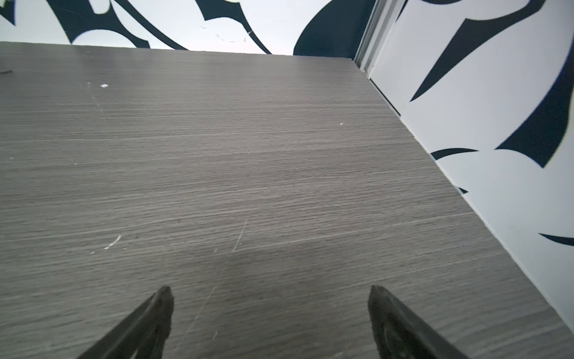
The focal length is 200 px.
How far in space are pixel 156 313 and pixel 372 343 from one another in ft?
0.421

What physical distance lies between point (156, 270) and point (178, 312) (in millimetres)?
32

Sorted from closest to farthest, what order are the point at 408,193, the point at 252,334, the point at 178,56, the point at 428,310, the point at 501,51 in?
1. the point at 252,334
2. the point at 428,310
3. the point at 408,193
4. the point at 501,51
5. the point at 178,56

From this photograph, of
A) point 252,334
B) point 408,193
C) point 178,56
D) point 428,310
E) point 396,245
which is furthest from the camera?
point 178,56

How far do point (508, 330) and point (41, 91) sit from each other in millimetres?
497

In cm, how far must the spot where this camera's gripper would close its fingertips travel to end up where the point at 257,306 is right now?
5.0

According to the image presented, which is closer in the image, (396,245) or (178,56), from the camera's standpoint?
(396,245)

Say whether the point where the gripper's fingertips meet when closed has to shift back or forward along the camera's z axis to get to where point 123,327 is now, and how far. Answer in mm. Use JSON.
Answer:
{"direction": "back", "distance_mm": 23}

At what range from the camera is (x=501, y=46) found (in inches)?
9.33

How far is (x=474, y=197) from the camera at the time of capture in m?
0.266

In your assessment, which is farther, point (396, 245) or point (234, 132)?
point (234, 132)

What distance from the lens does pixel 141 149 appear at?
0.657 feet

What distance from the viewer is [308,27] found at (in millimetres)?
380

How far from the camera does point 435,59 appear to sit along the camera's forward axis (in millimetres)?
309

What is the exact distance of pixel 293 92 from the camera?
304 mm

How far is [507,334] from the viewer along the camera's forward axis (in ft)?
0.476

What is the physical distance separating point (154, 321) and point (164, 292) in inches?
0.83

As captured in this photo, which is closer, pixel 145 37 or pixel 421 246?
pixel 421 246

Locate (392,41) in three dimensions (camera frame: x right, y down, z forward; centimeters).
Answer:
(21.4, -24.6, 37.9)

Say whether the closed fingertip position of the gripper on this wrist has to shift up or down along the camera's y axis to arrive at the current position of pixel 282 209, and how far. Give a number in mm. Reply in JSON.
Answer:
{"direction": "up", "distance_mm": 27}

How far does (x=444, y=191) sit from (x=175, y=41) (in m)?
0.458

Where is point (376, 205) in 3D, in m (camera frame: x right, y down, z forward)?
(0.097, 0.022, 0.199)

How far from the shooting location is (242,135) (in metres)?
0.230

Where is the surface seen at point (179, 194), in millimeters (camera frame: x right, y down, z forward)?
(-87, 11, 176)

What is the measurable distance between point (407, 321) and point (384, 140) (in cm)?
24.2

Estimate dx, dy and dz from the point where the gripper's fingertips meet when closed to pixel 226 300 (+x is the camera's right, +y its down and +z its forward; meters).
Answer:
(-0.036, 0.024, 0.039)

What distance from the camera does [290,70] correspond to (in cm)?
34.3
